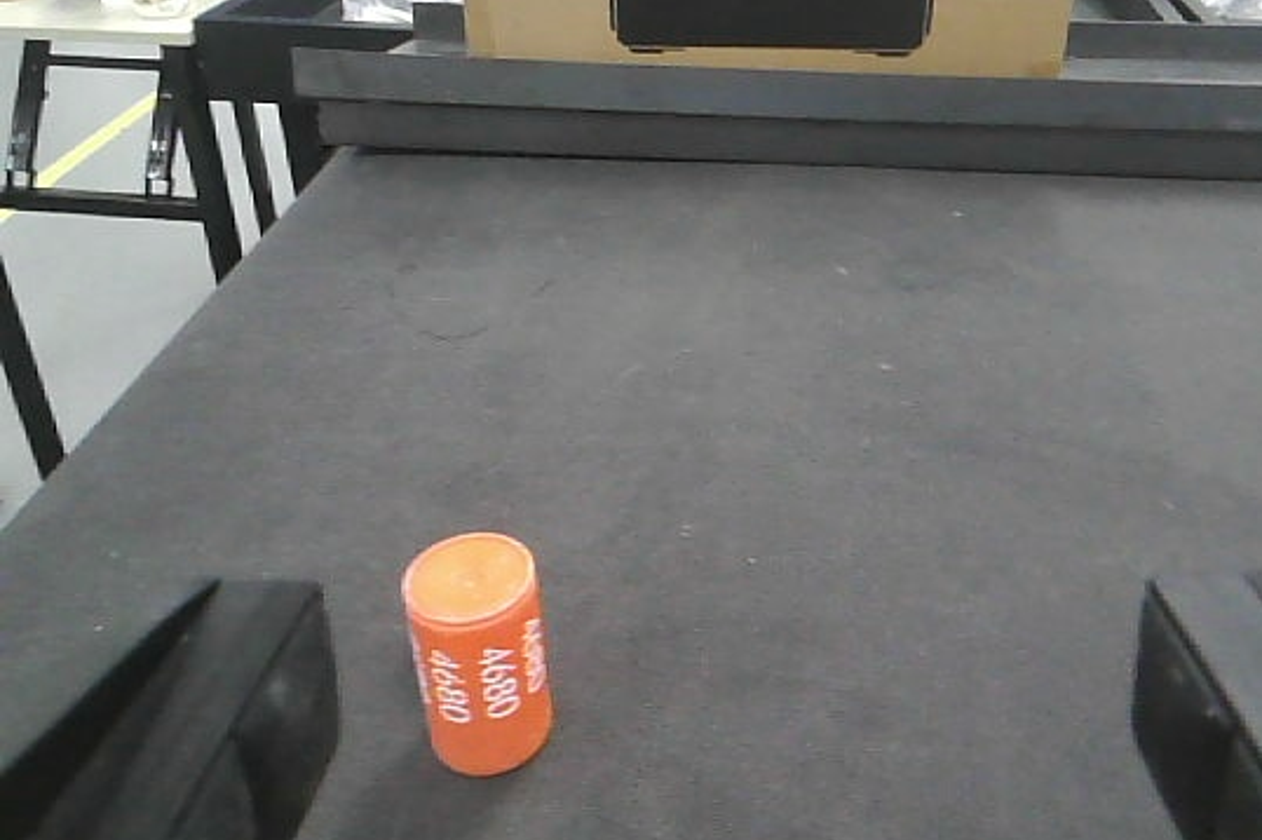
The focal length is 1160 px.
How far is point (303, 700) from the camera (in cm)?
10.0
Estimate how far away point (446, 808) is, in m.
0.42
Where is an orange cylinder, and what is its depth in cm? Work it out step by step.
Location: (472, 592)
Edges: (461, 535), (502, 771)
Size in the image = √((502 − 461)² + (771 − 535)²) = 240 px
Real size ≈ 8.7 cm
Distance from the camera = focal length × real size ÷ size in the image = 1160 × 8.7 ÷ 240 = 42.0 cm
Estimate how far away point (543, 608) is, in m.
0.50
